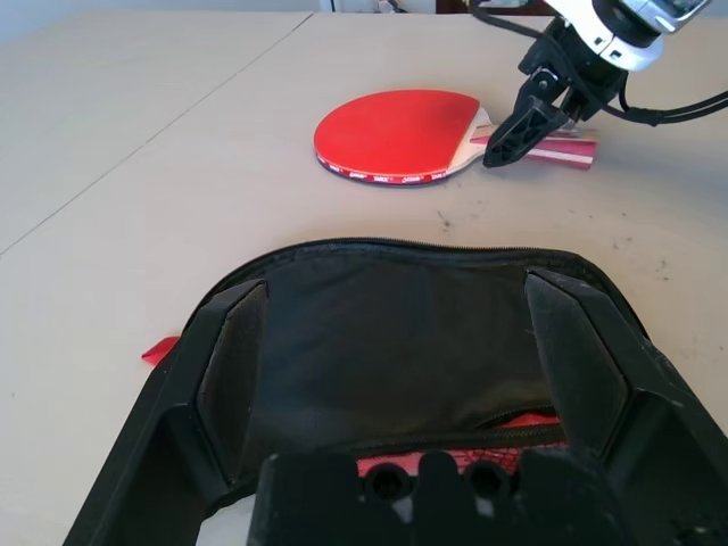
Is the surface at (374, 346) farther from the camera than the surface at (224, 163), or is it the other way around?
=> surface at (224, 163)
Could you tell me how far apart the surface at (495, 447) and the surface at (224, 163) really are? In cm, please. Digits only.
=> 36.8
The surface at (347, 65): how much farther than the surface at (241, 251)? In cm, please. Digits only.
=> 23.0
